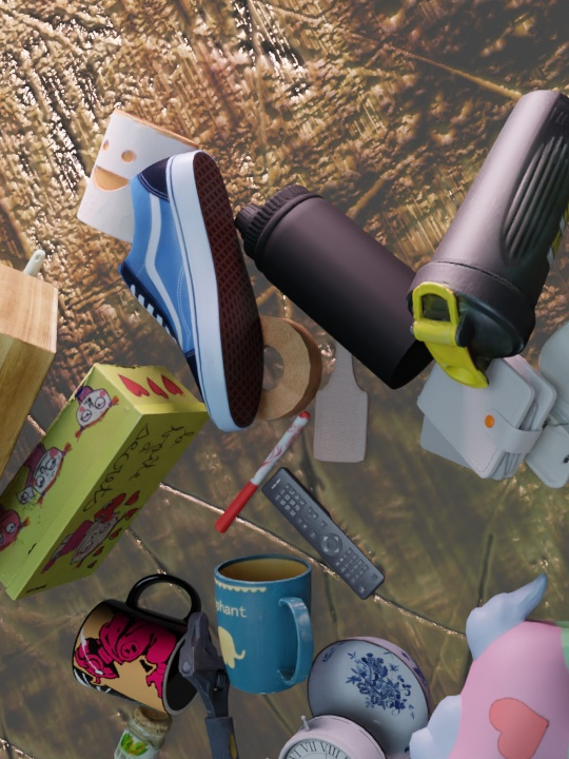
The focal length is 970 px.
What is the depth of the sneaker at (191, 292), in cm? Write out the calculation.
Edge pixels: (157, 161), (228, 432)
Real size across the line of sight ≈ 24.2 cm
Apparent size = sqrt((228 - 157)^2 + (432 - 161)^2) = 280 px
Distance = focal length * real size / apparent size = 970 * 24.2 / 280 = 83.8 cm
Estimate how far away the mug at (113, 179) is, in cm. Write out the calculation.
Edge pixels: (157, 126), (109, 236)
Real size across the line of sight ≈ 11.1 cm
Apparent size = sqrt((157 - 109)^2 + (236 - 126)^2) = 120 px
Distance = focal length * real size / apparent size = 970 * 11.1 / 120 = 89.7 cm
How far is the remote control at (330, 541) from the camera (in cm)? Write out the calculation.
Edge pixels: (271, 476), (375, 592)
Real size across the line of sight ≈ 13.9 cm
Apparent size = sqrt((375 - 271)^2 + (592 - 476)^2) = 156 px
Distance = focal length * real size / apparent size = 970 * 13.9 / 156 = 86.4 cm
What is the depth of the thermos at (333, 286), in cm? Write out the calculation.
Edge pixels: (247, 205), (430, 362)
Real size across the line of sight ≈ 20.3 cm
Apparent size = sqrt((430 - 247)^2 + (362 - 205)^2) = 241 px
Distance = focal length * real size / apparent size = 970 * 20.3 / 241 = 81.7 cm
